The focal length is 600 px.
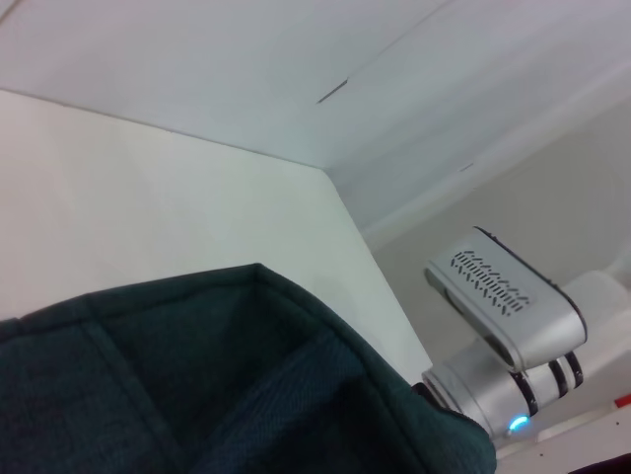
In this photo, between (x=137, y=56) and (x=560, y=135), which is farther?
(x=560, y=135)

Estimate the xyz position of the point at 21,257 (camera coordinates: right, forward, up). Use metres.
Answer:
(-0.175, 0.369, -0.011)

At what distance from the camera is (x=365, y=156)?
3.088ft

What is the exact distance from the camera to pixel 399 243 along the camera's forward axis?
1.607m

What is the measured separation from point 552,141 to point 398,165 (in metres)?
0.580

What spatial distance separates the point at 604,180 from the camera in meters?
1.443

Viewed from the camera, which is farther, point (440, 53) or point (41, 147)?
point (440, 53)

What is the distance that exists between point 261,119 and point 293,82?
0.066 meters

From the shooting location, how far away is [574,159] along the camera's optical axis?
1454 millimetres

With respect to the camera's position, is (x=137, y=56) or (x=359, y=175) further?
(x=359, y=175)

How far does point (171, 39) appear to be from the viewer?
1.558 ft

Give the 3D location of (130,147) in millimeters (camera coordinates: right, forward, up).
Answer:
(-157, 528, 81)

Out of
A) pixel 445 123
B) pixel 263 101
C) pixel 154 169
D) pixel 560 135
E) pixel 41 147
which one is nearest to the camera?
pixel 41 147

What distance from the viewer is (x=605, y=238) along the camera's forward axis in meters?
1.460

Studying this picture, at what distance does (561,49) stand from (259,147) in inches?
19.13

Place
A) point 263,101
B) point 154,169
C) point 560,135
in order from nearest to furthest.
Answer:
point 154,169 < point 263,101 < point 560,135

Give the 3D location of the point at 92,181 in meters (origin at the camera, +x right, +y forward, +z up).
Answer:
(-0.166, 0.461, 0.045)

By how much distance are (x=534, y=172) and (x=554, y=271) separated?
0.250 m

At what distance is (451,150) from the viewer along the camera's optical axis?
1115 mm

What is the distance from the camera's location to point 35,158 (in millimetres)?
423

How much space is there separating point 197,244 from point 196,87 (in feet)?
0.477

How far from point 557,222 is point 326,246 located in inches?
36.08

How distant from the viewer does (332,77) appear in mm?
658
